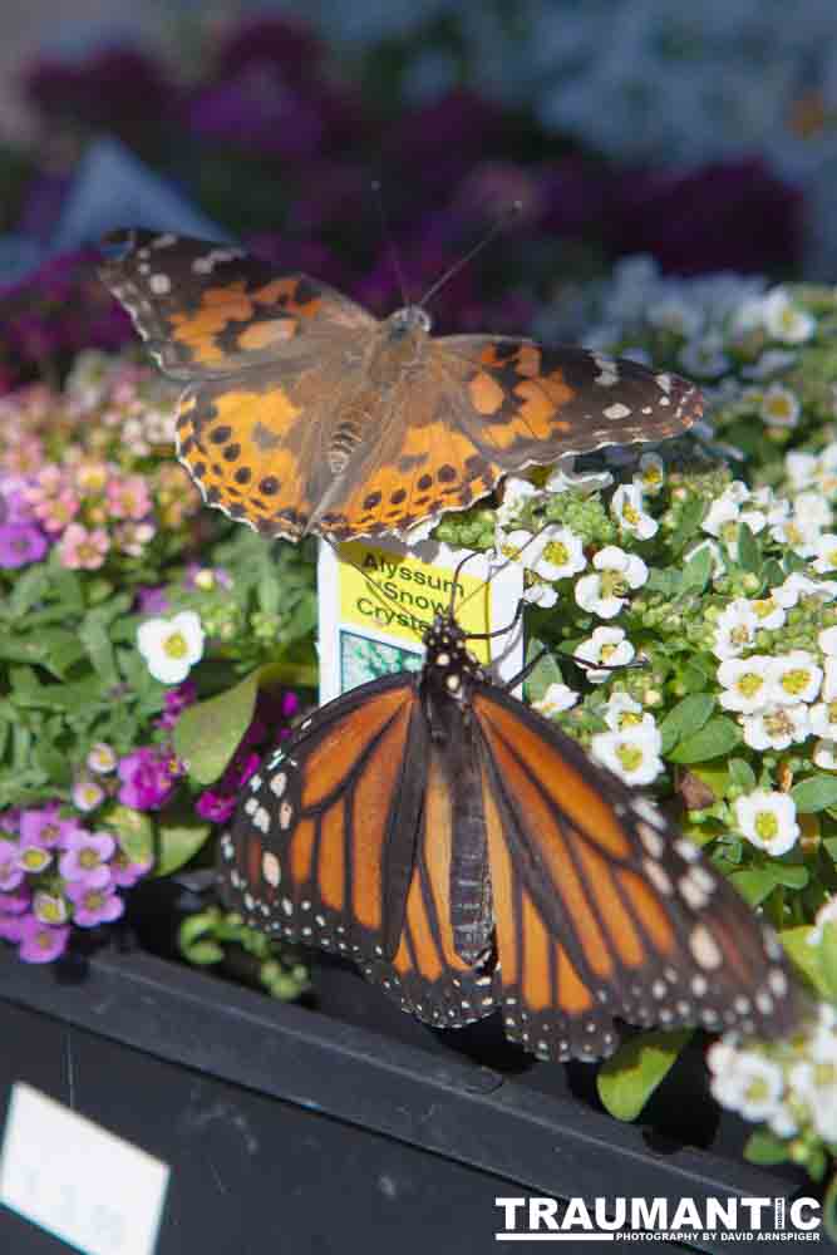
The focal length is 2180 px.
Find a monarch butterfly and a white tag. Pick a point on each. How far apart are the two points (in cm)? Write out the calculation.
Monarch butterfly: pixel (491, 867), depth ≈ 25.0 cm
White tag: pixel (405, 608), depth ≈ 27.5 cm
Offset across the image ≈ 3.2 cm
Depth offset = 27.5 − 25.0 = 2.5 cm
Distance = √(offset across the image² + depth offset²) = √(3.2² + 2.5²) = 4.1 cm
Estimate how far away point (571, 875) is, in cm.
23.9
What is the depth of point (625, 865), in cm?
23.4
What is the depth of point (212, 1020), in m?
0.283
